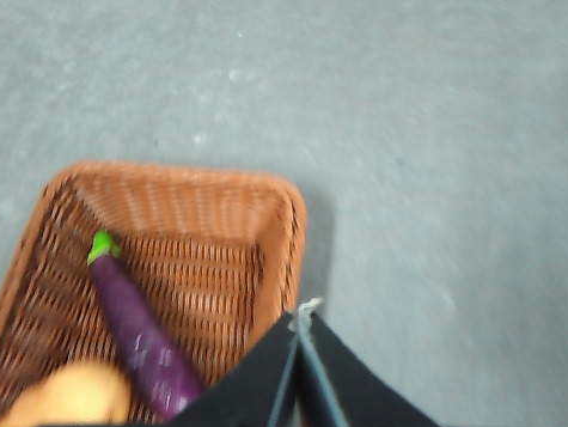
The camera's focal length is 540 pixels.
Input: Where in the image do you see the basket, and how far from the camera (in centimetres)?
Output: (x=68, y=232), 40.5 centimetres
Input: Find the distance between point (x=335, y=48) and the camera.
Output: 55.1 centimetres
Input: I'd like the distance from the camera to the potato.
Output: 31.9 centimetres
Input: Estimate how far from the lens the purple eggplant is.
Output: 35.4 centimetres
